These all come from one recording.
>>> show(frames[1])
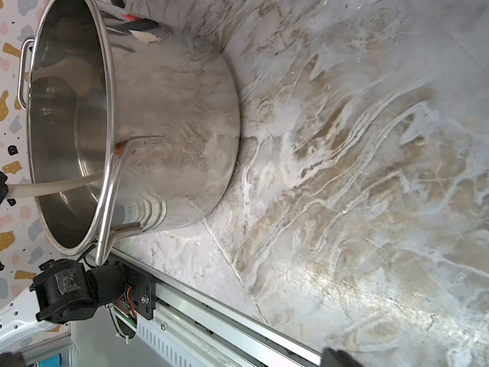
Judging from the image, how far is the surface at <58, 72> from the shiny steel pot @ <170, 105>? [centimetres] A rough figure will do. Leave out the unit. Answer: 22
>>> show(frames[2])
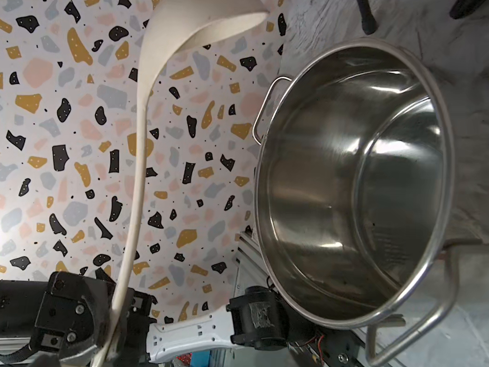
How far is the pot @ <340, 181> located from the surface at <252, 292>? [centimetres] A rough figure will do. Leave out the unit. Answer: 21
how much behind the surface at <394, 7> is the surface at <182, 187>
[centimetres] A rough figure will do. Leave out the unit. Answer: 27
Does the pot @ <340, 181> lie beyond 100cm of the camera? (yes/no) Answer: No.
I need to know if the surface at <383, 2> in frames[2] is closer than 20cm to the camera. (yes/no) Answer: No.
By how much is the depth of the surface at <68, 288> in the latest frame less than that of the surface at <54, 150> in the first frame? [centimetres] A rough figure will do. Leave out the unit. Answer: 16
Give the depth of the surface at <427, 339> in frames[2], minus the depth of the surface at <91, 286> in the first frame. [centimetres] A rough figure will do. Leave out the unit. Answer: -7
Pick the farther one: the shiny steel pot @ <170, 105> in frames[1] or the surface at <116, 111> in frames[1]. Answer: shiny steel pot @ <170, 105> in frames[1]
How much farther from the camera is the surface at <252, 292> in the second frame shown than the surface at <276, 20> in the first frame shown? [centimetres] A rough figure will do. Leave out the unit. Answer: 20
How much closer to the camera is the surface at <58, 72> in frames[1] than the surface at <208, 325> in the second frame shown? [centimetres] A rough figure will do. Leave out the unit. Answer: 15
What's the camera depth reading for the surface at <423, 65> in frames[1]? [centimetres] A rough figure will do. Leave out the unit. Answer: 26
